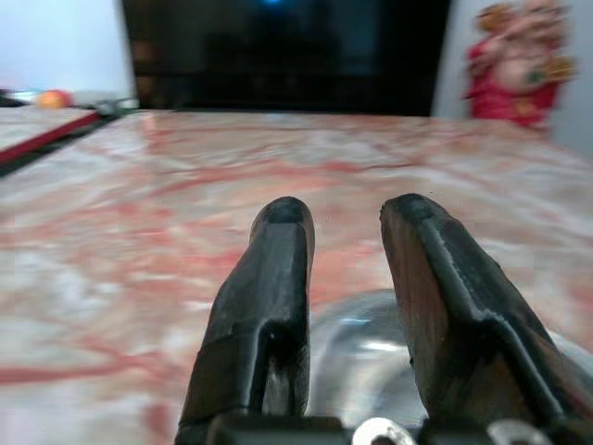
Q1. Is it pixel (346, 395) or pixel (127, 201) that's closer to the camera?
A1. pixel (346, 395)

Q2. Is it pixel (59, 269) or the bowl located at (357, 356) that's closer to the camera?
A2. bowl located at (357, 356)

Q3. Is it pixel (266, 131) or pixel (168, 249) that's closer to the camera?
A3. pixel (168, 249)

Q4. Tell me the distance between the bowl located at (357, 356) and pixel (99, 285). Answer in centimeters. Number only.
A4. 21.7

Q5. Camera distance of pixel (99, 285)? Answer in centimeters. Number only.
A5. 29.6

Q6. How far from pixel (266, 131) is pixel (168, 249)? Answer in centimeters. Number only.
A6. 49.2

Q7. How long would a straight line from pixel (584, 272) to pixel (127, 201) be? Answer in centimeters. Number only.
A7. 47.3

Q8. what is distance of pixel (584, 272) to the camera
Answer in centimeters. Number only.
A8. 32.7

